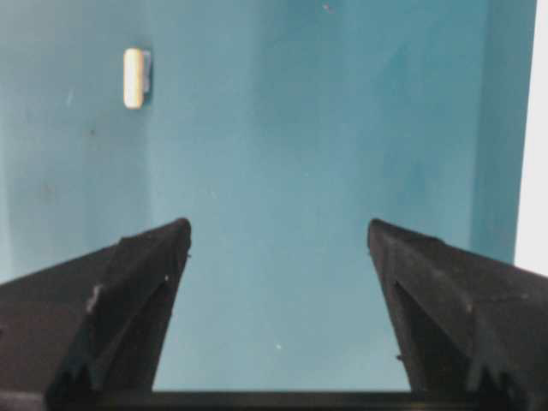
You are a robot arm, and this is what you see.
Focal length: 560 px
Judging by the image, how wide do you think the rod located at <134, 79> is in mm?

About 12 millimetres.

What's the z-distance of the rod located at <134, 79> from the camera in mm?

About 231 millimetres.

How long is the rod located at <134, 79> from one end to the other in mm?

About 25 millimetres.

